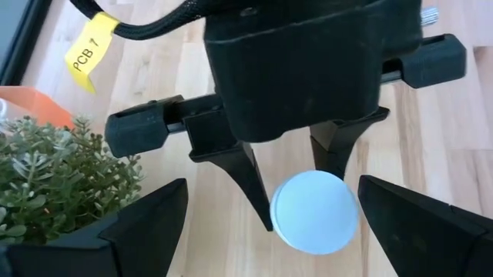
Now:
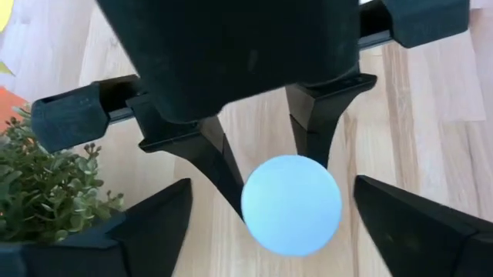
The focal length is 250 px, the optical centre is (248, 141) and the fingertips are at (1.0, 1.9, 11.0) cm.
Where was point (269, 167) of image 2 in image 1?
[297, 180]
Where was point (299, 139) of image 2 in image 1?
[318, 158]
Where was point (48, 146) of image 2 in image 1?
[117, 153]
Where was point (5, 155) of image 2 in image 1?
[68, 159]
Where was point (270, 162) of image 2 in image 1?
[299, 176]
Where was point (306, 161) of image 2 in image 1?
[327, 176]
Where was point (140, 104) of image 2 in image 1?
[193, 122]
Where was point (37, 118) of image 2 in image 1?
[112, 130]
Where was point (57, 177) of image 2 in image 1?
[104, 180]
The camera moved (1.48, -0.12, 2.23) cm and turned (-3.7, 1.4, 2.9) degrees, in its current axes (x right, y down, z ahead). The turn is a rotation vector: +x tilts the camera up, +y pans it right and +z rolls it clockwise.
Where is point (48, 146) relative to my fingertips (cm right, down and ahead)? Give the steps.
Match in image 1: (117, 153)
Lens distortion: small
Corrected for the turn = (117, 153) rotated by (3.7, -1.4, -2.9) degrees = (110, 144)
Disparity in x = 110 - 48 = 62 px
Pixels from centre = 110 - 248 = -138 px
Depth = (focal length × move right - pixels from centre × move ahead) / disparity = (250 × 1.48 - (-138) × 2.23) / 62 = (370 - (-307.74)) / 62 = 677.74 / 62 = 10.9 cm
Right of the camera = (x - centre x) × depth / focal length = (48 - 248) × 10.9 / 250 = -8.7 cm
Down from the camera = (y - centre y) × depth / focal length = (146 - 141) × 10.9 / 250 = 0.2 cm
From the fingertips = (right, down, depth) - fingertips = (-8.7, 0.2, 10.9) - (1.0, 1.9, 11.0) = (-9.7, -1.7, -0.1) cm
Between the fingers? no
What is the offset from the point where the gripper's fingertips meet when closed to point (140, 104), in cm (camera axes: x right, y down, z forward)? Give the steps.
Match in image 1: (193, 122)
Lens distortion: small
Corrected for the turn = (193, 122) rotated by (3.7, -1.4, -2.9) degrees = (185, 109)
Disparity in x = 185 - 140 = 45 px
Pixels from centre = 185 - 248 = -63 px
Depth = (focal length × move right - pixels from centre × move ahead) / disparity = (250 × 1.48 - (-63) × 2.23) / 45 = (370 - (-140.49)) / 45 = 510.49 / 45 = 11.3 cm
Right of the camera = (x - centre x) × depth / focal length = (140 - 248) × 11.3 / 250 = -4.9 cm
Down from the camera = (y - centre y) × depth / focal length = (104 - 141) × 11.3 / 250 = -1.7 cm
From the fingertips = (right, down, depth) - fingertips = (-4.9, -1.7, 11.3) - (1.0, 1.9, 11.0) = (-5.9, -3.6, 0.3) cm
Between the fingers? no
